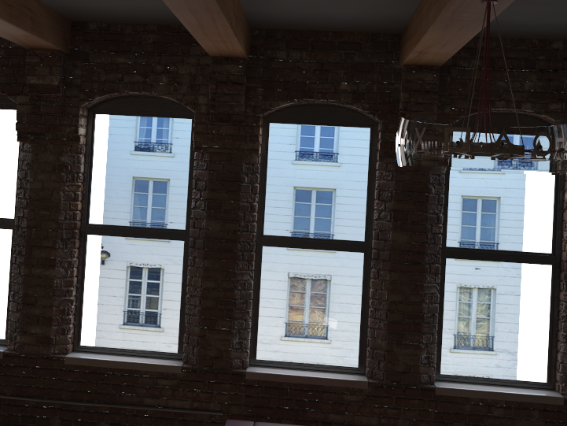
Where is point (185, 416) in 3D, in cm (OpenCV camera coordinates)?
(-77, 160, 563)

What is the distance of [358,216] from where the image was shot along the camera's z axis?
18.7ft

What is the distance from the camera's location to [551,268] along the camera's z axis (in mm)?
5619

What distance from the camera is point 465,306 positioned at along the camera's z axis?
566cm

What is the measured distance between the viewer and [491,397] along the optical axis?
217 inches

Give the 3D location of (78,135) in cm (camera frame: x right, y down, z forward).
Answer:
(-166, -63, 555)

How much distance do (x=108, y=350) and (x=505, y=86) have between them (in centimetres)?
380

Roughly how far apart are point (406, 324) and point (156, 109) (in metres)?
2.63

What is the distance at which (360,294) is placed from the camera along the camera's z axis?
18.7 feet

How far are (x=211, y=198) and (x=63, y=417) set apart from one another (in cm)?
213

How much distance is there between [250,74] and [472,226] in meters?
2.14

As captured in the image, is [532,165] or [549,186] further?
[549,186]

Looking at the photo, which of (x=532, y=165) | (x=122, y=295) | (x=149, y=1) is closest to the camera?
(x=532, y=165)

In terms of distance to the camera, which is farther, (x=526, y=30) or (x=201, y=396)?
(x=201, y=396)

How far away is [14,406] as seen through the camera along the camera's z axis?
5695 millimetres

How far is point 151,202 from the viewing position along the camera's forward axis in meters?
5.76

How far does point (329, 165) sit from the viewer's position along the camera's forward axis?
568 centimetres

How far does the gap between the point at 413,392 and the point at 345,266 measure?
1080 mm

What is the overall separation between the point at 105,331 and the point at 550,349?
356cm

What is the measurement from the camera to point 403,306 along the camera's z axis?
18.1 ft

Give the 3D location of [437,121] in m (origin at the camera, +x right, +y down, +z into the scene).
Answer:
(0.67, -0.40, 3.06)

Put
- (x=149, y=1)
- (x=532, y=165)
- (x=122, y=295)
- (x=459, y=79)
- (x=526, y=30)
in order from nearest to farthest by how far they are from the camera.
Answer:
(x=532, y=165)
(x=149, y=1)
(x=526, y=30)
(x=459, y=79)
(x=122, y=295)

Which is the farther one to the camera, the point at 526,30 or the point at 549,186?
the point at 549,186
